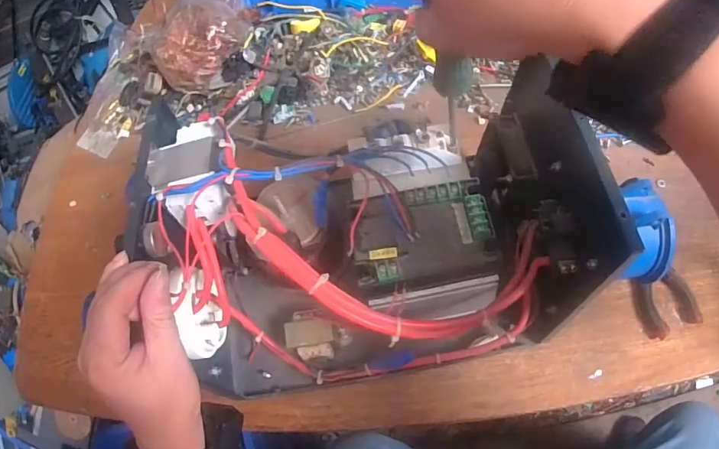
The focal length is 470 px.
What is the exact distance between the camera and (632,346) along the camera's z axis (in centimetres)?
38.8

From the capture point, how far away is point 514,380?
395 mm

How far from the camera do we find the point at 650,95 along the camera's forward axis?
5.24 inches

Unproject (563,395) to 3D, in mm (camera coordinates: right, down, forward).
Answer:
(177, 159, 380)

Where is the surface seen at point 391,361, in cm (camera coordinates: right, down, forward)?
(2.3, 11.6, 39.4)

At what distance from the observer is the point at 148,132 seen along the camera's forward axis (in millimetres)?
346

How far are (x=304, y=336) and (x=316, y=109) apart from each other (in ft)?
1.02

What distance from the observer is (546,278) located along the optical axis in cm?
35.4

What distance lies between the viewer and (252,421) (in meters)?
0.41

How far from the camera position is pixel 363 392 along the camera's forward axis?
0.42 metres

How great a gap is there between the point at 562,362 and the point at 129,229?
38.3 centimetres

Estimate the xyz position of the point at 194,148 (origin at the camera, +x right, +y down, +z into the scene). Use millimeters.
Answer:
(-135, -58, 360)

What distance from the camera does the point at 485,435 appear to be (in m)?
1.03

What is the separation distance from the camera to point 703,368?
1.184ft
